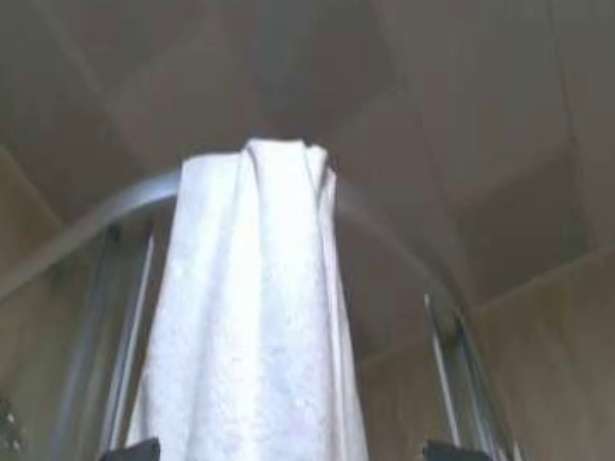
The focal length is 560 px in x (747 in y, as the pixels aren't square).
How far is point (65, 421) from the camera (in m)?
0.719
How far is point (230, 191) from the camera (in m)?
0.850
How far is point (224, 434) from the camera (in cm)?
53.6
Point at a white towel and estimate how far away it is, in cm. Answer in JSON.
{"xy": [249, 404], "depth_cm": 56.1}
